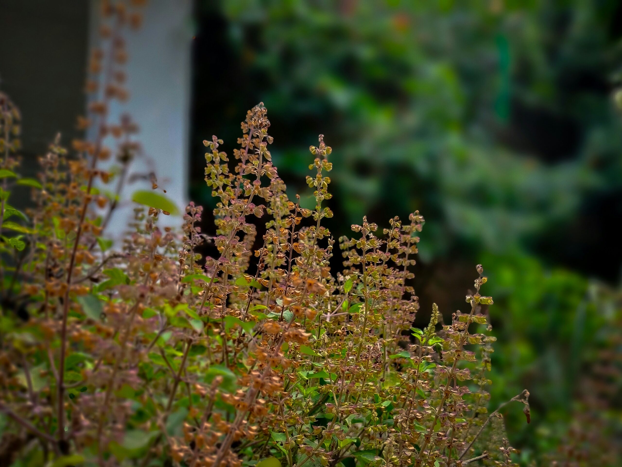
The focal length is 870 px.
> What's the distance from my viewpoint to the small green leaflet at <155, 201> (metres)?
0.548 metres
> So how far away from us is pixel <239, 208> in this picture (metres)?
0.732 metres
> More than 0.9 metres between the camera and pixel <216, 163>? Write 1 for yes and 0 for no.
0
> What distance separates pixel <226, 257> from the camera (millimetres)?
728 millimetres
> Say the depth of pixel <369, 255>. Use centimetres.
77.9 centimetres
